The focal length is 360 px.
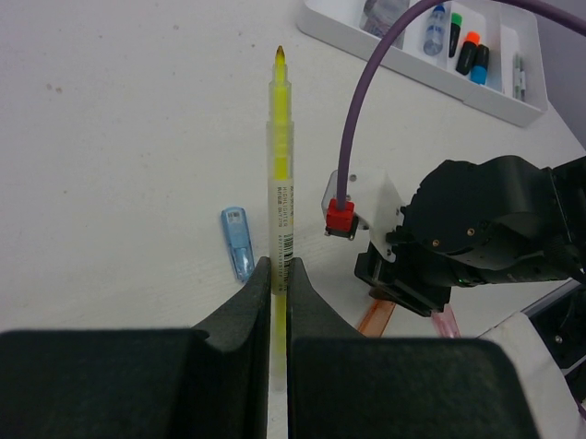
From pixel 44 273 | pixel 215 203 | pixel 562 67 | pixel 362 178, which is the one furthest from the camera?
pixel 562 67

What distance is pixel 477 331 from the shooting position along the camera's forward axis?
1.439 ft

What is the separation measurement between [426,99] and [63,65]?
1.688 ft

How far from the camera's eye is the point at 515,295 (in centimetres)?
47.4

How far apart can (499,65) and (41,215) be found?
0.731m

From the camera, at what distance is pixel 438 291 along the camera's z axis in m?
0.319

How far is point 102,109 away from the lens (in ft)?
1.391

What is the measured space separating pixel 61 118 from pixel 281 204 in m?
0.394

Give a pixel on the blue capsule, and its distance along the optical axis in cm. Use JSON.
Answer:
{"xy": [238, 241], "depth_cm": 39.1}

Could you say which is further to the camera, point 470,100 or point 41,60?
point 470,100

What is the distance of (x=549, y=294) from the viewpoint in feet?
1.598

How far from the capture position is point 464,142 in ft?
1.851

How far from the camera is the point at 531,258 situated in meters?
0.220

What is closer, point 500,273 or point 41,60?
point 500,273

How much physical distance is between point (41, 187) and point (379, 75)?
1.597 ft

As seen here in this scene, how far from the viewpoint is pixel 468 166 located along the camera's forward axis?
0.200 meters

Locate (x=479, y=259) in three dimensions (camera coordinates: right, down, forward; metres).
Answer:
(0.109, 0.023, 0.207)

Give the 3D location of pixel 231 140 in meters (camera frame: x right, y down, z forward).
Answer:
(-0.078, -0.099, 0.454)
